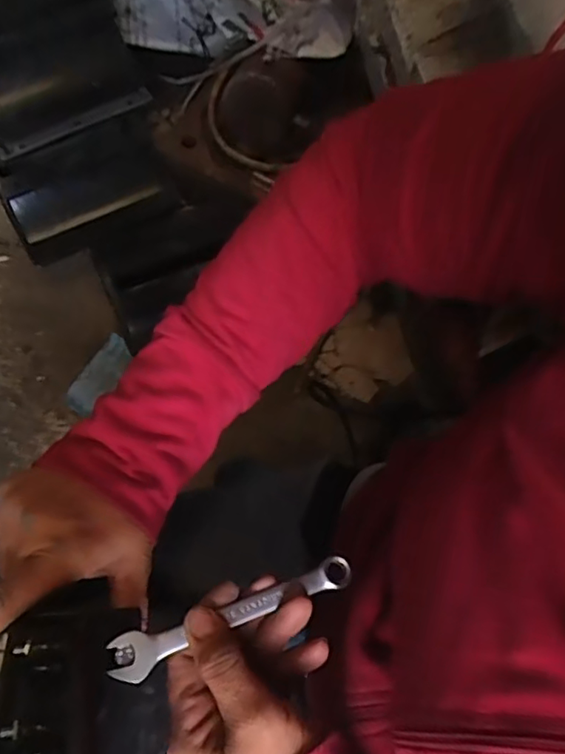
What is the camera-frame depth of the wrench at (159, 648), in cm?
30.2
